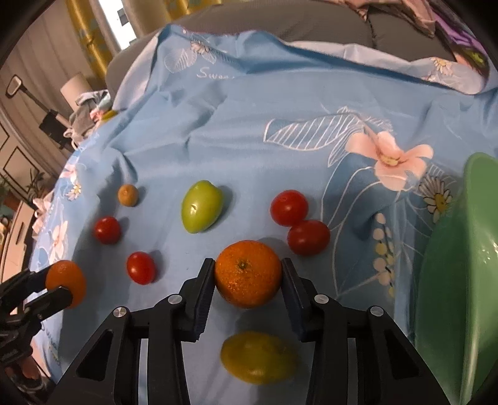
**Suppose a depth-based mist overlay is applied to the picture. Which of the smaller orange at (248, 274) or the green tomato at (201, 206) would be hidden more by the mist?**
the green tomato

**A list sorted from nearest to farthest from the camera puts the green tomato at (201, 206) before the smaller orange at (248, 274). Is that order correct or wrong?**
wrong

